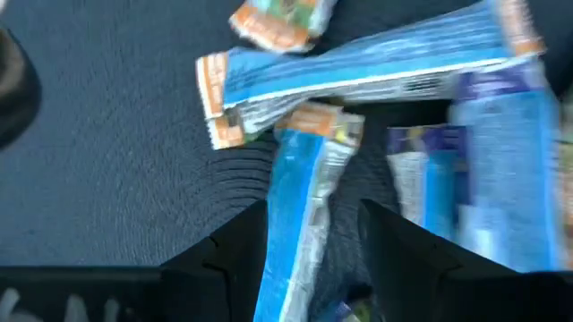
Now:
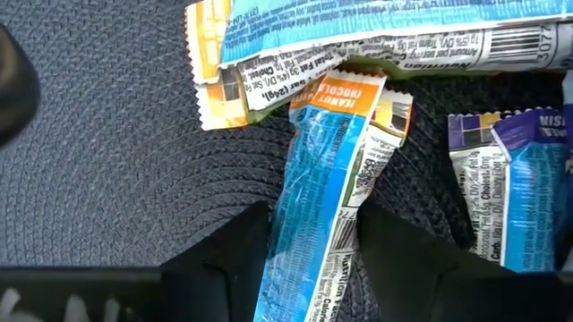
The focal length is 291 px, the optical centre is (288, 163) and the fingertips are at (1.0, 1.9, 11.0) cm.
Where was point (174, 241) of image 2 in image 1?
[195, 226]
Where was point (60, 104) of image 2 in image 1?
[102, 127]
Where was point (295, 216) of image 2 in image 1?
[281, 204]
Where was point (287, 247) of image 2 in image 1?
[276, 225]
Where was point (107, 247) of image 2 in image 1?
[145, 232]
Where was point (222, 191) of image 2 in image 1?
[229, 188]
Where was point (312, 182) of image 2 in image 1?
[289, 182]
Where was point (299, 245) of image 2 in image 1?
[283, 224]
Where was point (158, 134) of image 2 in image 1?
[179, 148]
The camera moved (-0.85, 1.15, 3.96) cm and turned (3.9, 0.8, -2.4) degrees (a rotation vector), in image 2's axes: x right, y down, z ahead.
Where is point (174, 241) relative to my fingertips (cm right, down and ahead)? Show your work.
In image 1: (195, 226)
Lens distortion: small
With the camera's turn undone = (195, 226) rotated by (-3.9, -0.8, 2.4) degrees = (186, 243)
Parallax in x = 186 - 174 = 12 px
Pixels from centre = 186 - 288 = -102 px
Depth = (focal length * move right - pixels from centre * move ahead) / parallax = (291 * (-0.85) - (-102) * 3.96) / 12 = (-247.35 - (-403.92)) / 12 = 156.57 / 12 = 13.0 cm
Right of the camera = (x - centre x) * depth / focal length = (174 - 288) * 13.0 / 291 = -5.1 cm
Down from the camera = (y - centre y) * depth / focal length = (241 - 163) * 13.0 / 291 = 3.5 cm
From the fingertips = (right, down, depth) - fingertips = (-5.1, 3.5, 13.0) - (1.0, 1.9, 11.0) = (-6.1, 1.6, 2.0) cm
Between the fingers? no
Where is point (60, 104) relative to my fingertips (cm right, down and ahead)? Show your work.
In image 1: (102, 127)
Lens distortion: small
With the camera's turn undone = (102, 127) rotated by (-3.9, -0.8, 2.4) degrees = (99, 139)
Parallax in x = 99 - 60 = 39 px
Pixels from centre = 99 - 288 = -189 px
Depth = (focal length * move right - pixels from centre * move ahead) / parallax = (291 * (-0.85) - (-189) * 3.96) / 39 = (-247.35 - (-748.44)) / 39 = 501.09 / 39 = 12.8 cm
Right of the camera ~ -10.2 cm
Down from the camera ~ -2.7 cm
From the fingertips = (right, down, depth) - fingertips = (-10.2, -2.7, 12.8) - (1.0, 1.9, 11.0) = (-11.2, -4.6, 1.8) cm
Between the fingers? no
